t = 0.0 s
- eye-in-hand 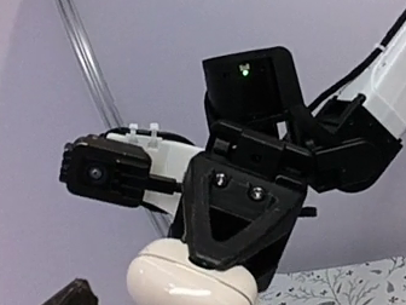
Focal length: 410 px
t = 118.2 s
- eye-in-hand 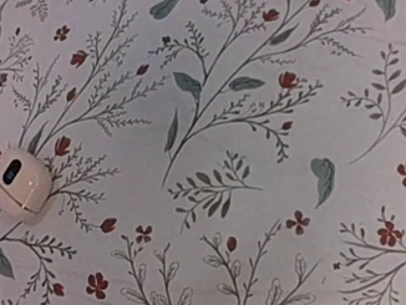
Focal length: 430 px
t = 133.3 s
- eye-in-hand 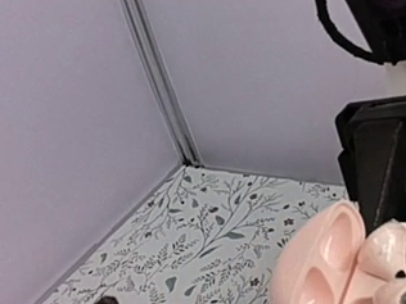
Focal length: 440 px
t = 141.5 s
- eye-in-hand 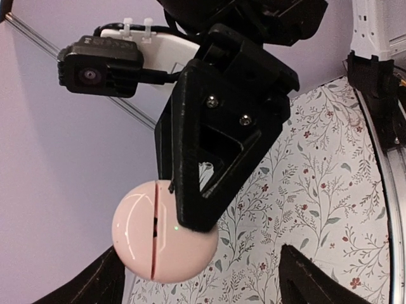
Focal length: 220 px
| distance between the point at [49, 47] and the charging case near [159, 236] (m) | 0.885 |
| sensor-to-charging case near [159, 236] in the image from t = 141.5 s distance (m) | 0.084 |
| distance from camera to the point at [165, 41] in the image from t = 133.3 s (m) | 0.855 |
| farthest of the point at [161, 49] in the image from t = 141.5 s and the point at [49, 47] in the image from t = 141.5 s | point at [49, 47] in the image from t = 141.5 s |
